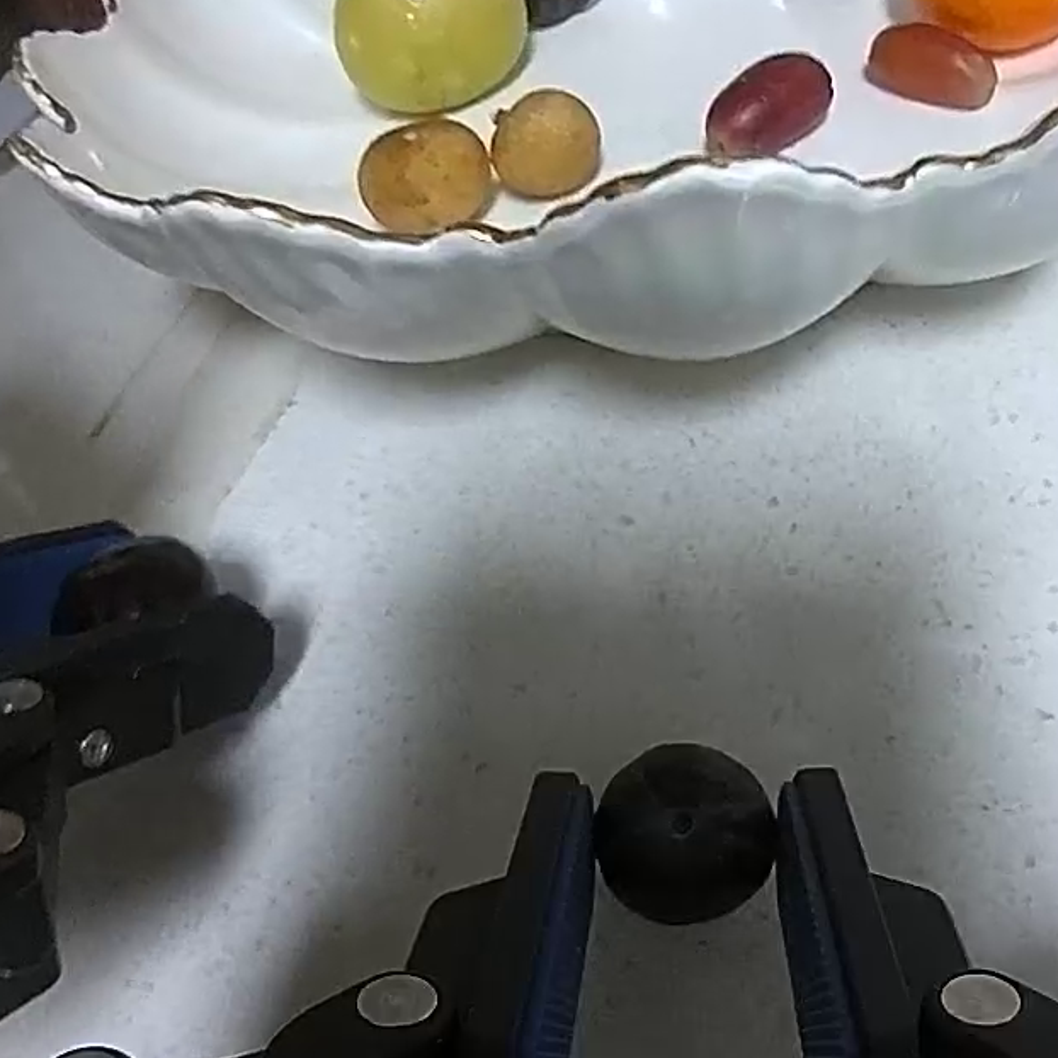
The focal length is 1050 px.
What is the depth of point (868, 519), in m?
0.165
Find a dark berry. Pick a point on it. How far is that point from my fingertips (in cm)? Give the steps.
Where the fingertips would meet: pixel (690, 806), depth: about 12.9 cm
Dark berry: pixel (688, 832), depth: about 11.8 cm
Forward = object depth - fingertip depth = 11.8 - 12.9 = -1.1 cm
Right of the fingertips: about 0.0 cm
Down from the fingertips: about 0.0 cm
Total distance = sqrt(forward^2 + right^2 + down^2) = sqrt((-1.1)^2 + 0.0^2 + 0.0^2) = 1.1 cm
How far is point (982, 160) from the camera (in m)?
0.121
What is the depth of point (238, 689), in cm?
14.7
